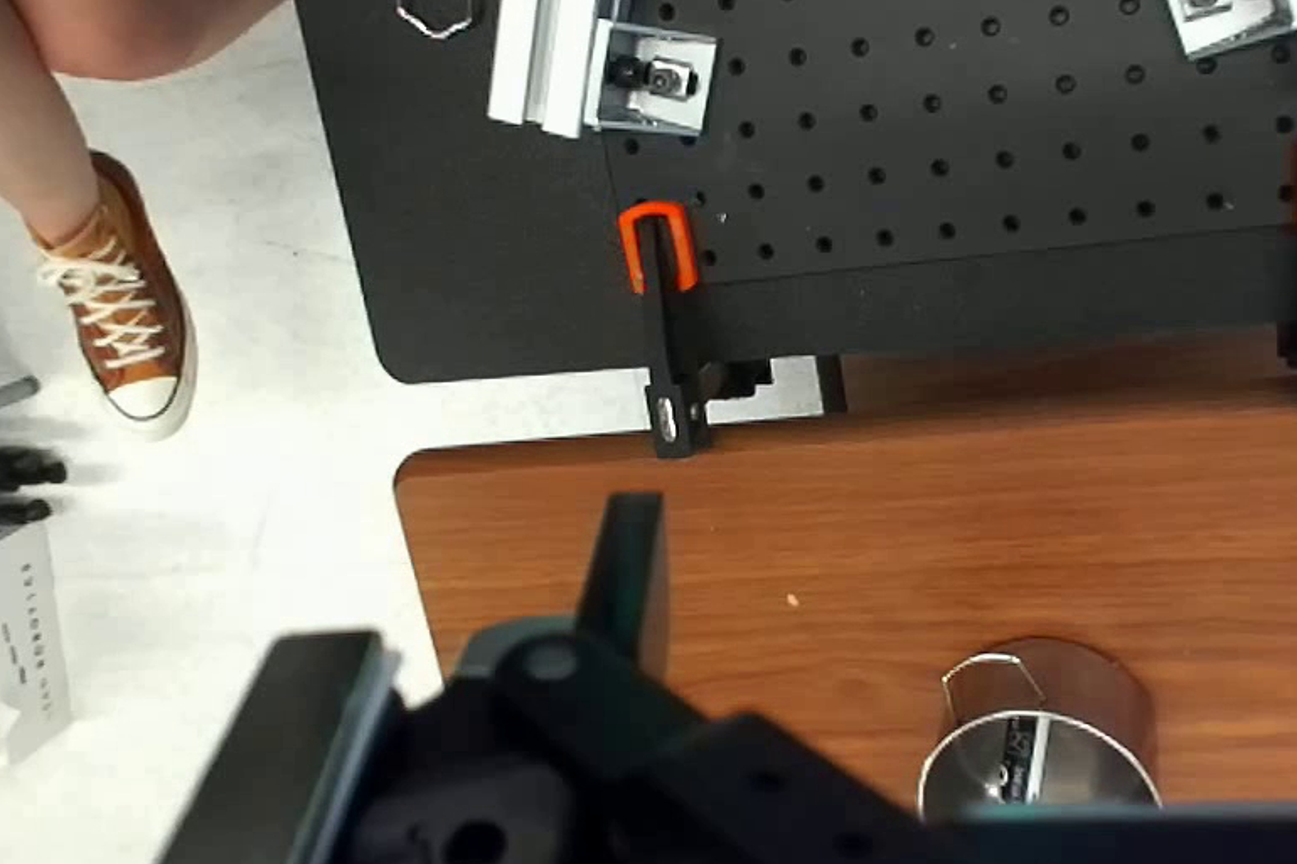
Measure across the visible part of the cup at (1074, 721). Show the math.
Real size: about 9.1 cm
Endpoints: (940, 731), (1154, 716)
Size in pixels = sqrt((1154 - 940)^2 + (731 - 716)^2) = 215 px
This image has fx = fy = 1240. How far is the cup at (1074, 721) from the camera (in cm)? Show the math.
Depth = focal length * real size / size in pixels = 1240 * 9.1 / 215 = 52.5 cm
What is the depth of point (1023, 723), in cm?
47.3
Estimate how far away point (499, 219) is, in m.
0.569
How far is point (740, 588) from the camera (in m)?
0.568
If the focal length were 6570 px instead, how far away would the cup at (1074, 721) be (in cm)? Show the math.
Depth = focal length * real size / size in pixels = 6570 * 9.1 / 215 = 278.1 cm
